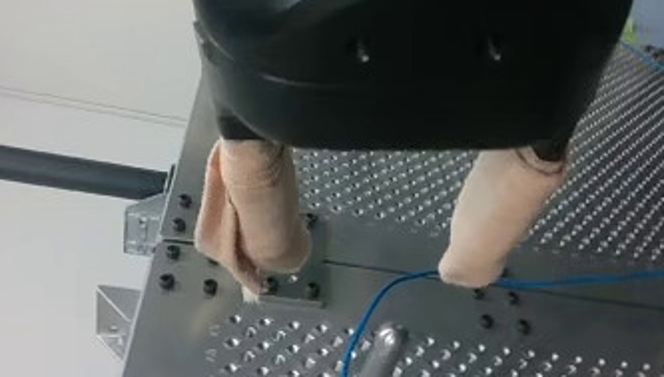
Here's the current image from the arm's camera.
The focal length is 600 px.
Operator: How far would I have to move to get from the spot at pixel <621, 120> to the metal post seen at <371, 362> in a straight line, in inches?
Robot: 29.3 inches
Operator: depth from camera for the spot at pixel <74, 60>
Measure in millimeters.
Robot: 1621 millimeters
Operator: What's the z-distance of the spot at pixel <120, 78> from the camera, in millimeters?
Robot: 1652 millimeters
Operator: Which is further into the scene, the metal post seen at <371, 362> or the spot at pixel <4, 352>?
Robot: The spot at pixel <4, 352>
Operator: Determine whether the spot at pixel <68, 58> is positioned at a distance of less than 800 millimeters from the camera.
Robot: No
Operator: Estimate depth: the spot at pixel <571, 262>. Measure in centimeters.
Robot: 55.6 centimeters
